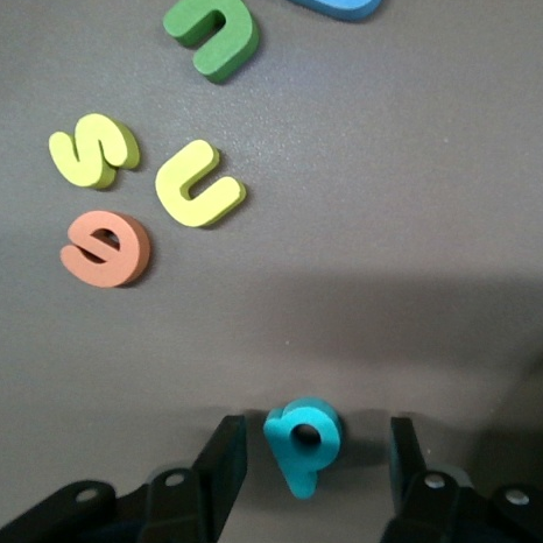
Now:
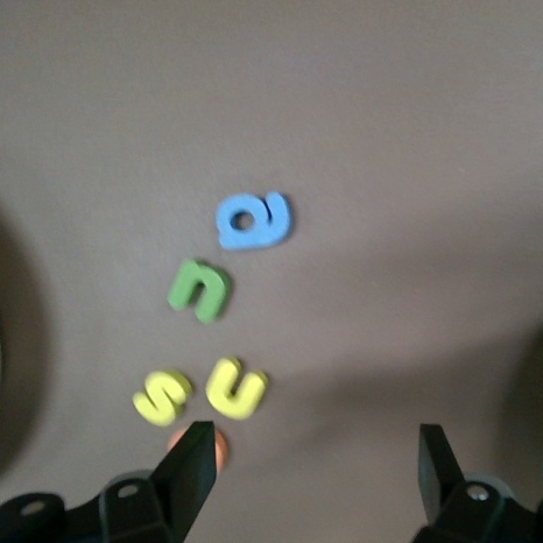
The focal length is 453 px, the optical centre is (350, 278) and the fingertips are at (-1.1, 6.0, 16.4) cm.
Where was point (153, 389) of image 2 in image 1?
[84, 137]
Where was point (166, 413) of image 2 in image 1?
[89, 171]
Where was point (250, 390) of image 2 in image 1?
[216, 200]
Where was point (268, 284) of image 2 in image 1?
[309, 69]
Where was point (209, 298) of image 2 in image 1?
[222, 47]
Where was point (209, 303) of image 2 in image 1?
[219, 53]
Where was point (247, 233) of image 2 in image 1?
out of view
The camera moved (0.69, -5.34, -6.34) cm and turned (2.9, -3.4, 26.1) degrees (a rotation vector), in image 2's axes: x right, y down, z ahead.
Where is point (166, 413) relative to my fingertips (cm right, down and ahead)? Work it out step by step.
In image 1: (89, 171)
Lens distortion: small
Without the rotation = (89, 171) rotated by (-2.9, 3.4, -26.1) degrees = (109, 312)
Parallax in y = 312 - 413 = -101 px
Pixels from centre = 312 - 278 = 34 px
Depth = (focal length · move down - pixels from centre · move ahead) / parallax = (453 · (-5.34) - 34 · (-6.34)) / (-101) = (-2419.02 - (-215.56)) / (-101) = -2203.46 / (-101) = 21.8 cm
Right of the camera = (x - centre x) · depth / focal length = (166 - 350) · 21.8 / 453 = -8.9 cm
Down from the camera = (y - centre y) · depth / focal length = (413 - 278) · 21.8 / 453 = 6.5 cm
Offset = (right, down, depth) - fingertips = (-8.9, 6.5, 21.8) - (-1.1, 6.0, 16.4) = (-7.8, 0.5, 5.4) cm
Between the fingers? no
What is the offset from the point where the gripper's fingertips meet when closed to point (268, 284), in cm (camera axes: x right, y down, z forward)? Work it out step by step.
In image 1: (309, 69)
Lens distortion: small
Without the rotation = (309, 69) rotated by (-2.9, 3.4, -26.1) degrees = (256, 129)
Parallax in y = 129 - 284 = -155 px
Pixels from centre = 129 - 278 = -149 px
Depth = (focal length · move down - pixels from centre · move ahead) / parallax = (453 · (-5.34) - (-149) · (-6.34)) / (-155) = (-2419.02 - 944.66) / (-155) = -3363.68 / (-155) = 21.7 cm
Right of the camera = (x - centre x) · depth / focal length = (268 - 350) · 21.7 / 453 = -3.9 cm
Down from the camera = (y - centre y) · depth / focal length = (284 - 278) · 21.7 / 453 = 0.3 cm
Offset = (right, down, depth) - fingertips = (-3.9, 0.3, 21.7) - (-1.1, 6.0, 16.4) = (-2.8, -5.7, 5.3) cm
Between the fingers? no
